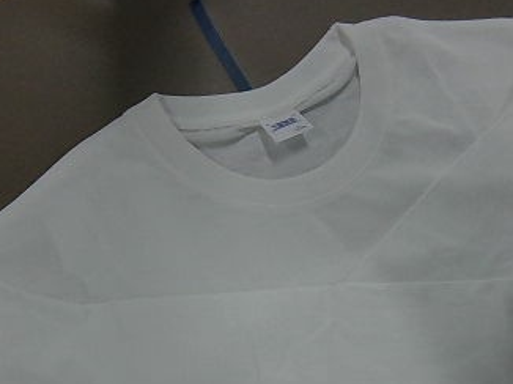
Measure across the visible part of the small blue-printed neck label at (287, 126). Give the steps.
True span ≈ 3.1 cm
Opposite edges: (265, 132), (306, 121)
Span in pixels = √((306 − 265)² + (132 − 121)²) = 42 px
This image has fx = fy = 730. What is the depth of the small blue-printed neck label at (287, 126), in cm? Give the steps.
Depth = focal length × true span ÷ span in pixels = 730 × 3.1 ÷ 42 = 53.9 cm
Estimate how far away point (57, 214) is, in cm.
46.4
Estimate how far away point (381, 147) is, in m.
0.52
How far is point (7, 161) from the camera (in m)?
0.47
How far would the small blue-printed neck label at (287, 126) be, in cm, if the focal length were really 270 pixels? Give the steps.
Depth = focal length × true span ÷ span in pixels = 270 × 3.1 ÷ 42 = 19.9 cm
